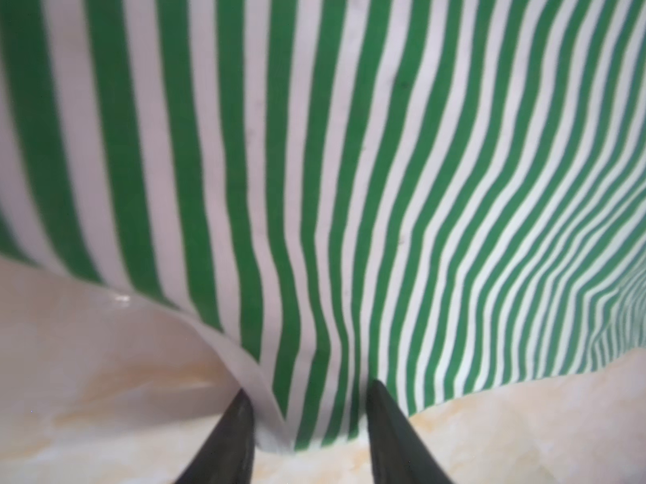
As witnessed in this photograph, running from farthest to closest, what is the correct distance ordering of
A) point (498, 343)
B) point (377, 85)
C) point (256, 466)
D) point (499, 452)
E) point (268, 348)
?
point (499, 452)
point (498, 343)
point (256, 466)
point (268, 348)
point (377, 85)

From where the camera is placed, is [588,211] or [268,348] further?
[588,211]

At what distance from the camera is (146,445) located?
0.283 feet

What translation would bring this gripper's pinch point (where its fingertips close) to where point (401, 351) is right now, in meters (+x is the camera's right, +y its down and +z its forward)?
(0.036, -0.010, 0.016)

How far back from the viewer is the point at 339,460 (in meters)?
0.122

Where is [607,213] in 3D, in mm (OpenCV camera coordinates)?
(115, -11, 114)

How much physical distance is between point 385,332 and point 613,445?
292 millimetres

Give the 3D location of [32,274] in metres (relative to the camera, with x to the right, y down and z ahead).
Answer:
(-0.068, 0.007, 0.061)

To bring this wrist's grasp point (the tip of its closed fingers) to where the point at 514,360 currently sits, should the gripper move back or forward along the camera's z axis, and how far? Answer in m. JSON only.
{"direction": "forward", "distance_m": 0.044}

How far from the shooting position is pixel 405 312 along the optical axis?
0.103 meters

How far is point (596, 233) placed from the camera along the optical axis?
117 millimetres

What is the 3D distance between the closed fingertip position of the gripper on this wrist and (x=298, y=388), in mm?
5

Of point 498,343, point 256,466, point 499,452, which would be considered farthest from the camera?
point 499,452

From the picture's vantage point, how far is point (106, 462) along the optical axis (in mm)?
83

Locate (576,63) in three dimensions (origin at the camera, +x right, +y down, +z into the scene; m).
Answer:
(0.076, -0.050, 0.084)

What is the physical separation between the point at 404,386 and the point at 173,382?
9.0 centimetres

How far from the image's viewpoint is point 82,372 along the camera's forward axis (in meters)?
0.072

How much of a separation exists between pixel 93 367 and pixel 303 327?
0.059m

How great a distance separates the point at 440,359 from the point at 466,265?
0.042 meters

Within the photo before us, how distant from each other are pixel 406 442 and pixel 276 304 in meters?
0.047

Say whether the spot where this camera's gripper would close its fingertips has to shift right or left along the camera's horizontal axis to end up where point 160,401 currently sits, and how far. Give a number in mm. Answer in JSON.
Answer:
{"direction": "left", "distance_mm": 46}

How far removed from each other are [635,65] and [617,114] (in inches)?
0.54

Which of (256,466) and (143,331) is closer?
(143,331)

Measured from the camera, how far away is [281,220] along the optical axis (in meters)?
0.074

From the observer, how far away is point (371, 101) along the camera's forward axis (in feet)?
0.217

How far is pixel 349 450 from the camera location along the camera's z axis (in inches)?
4.81
